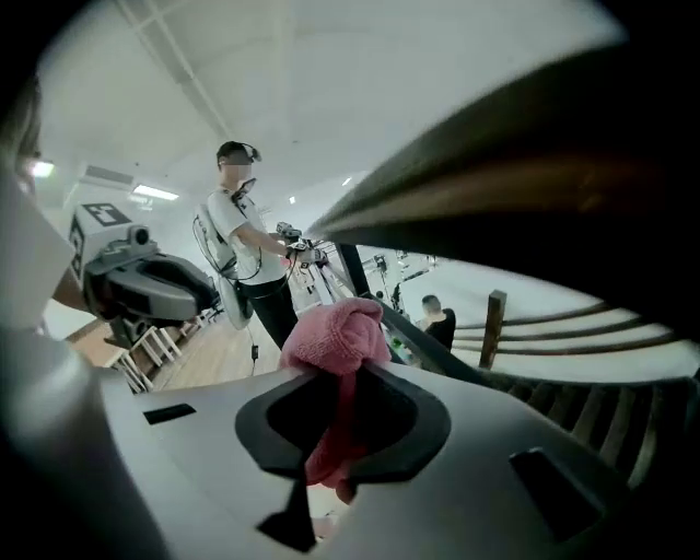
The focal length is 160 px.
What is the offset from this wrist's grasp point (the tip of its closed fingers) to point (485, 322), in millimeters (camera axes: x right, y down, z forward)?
(1754, 534, 1594)

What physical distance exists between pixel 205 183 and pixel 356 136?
4.211 m

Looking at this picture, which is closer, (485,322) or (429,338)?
(429,338)

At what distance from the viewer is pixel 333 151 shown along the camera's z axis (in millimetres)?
3917

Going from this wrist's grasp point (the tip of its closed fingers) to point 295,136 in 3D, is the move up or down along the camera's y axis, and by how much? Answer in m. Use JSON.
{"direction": "up", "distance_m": 3.448}

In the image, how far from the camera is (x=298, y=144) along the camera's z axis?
11.411 feet

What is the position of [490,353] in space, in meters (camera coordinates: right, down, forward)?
(1.849, 1.006, 1.621)

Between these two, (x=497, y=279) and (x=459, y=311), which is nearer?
(x=497, y=279)

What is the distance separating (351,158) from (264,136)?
95.34 inches

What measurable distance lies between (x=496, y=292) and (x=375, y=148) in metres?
4.832

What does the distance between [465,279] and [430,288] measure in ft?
2.671

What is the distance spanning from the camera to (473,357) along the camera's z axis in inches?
79.06

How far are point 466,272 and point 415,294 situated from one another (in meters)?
1.459

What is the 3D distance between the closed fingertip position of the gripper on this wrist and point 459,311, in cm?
264.6

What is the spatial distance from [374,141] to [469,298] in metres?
4.705

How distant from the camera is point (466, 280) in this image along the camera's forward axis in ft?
6.077

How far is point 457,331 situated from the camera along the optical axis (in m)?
2.267

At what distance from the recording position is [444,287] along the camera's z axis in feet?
7.534

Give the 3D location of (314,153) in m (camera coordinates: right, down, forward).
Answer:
(-0.856, -3.264, 3.824)

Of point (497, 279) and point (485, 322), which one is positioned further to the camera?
point (485, 322)

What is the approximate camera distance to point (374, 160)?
442.7 centimetres

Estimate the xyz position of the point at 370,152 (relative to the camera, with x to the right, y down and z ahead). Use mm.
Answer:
(697, -3621, 4213)

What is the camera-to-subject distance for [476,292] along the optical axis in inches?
68.81

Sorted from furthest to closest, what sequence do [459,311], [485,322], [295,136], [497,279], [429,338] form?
1. [295,136]
2. [459,311]
3. [485,322]
4. [497,279]
5. [429,338]

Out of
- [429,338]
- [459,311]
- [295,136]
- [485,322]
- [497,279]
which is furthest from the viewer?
[295,136]

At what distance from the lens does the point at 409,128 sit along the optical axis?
383.6cm
